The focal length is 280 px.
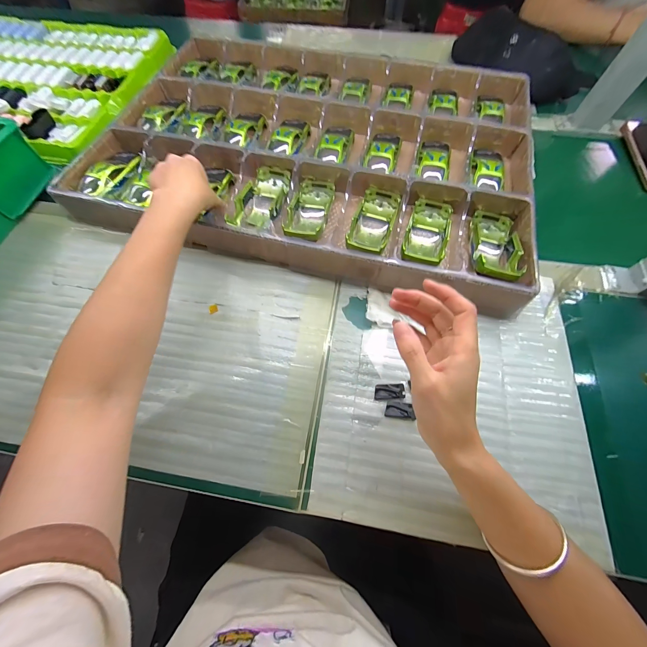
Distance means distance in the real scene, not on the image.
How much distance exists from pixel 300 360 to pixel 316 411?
2.42 inches

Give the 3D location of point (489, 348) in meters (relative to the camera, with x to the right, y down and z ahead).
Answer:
(0.200, 0.030, 0.334)

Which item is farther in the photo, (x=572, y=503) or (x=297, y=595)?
(x=297, y=595)

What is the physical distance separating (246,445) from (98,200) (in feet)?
1.25

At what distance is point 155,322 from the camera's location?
0.26m

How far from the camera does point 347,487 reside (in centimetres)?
27.5

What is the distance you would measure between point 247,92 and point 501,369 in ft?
1.94

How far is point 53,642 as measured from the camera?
123mm

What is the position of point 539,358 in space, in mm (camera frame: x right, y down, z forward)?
(251, 41, 323)

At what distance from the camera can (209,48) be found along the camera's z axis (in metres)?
0.58

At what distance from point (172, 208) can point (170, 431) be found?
0.761 ft

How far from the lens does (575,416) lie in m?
0.30

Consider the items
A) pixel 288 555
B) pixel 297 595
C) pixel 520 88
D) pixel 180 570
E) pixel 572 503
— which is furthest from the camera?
pixel 520 88

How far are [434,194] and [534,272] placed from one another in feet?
0.56

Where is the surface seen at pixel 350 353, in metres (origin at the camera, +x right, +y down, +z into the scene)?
(0.033, 0.035, 0.331)

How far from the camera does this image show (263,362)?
32.4cm

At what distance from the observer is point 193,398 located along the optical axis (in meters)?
0.31

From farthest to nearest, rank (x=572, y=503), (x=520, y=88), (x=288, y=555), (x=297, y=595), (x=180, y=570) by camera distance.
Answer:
(x=520, y=88), (x=180, y=570), (x=288, y=555), (x=297, y=595), (x=572, y=503)

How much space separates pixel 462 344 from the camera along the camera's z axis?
0.21 metres

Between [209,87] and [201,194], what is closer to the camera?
[201,194]

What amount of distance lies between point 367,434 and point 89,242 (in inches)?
18.54

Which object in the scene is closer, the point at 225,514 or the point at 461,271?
the point at 461,271

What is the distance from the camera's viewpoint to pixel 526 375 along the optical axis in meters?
0.31
